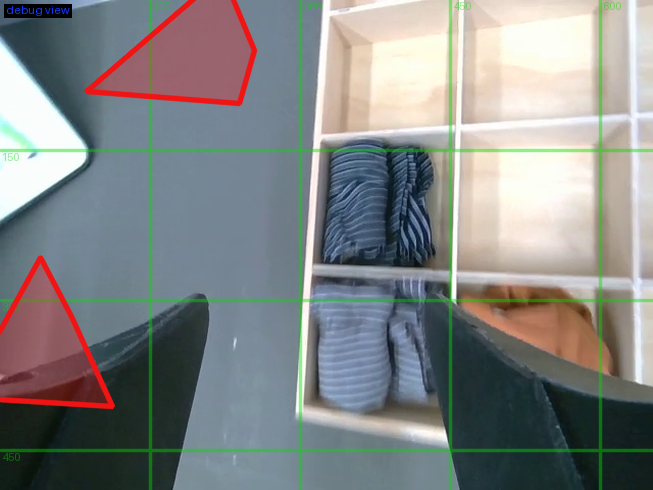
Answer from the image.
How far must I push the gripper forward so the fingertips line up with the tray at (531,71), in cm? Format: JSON {"result_cm": 24.0}
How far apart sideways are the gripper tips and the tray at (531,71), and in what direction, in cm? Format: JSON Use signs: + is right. {"right_cm": 17.3}
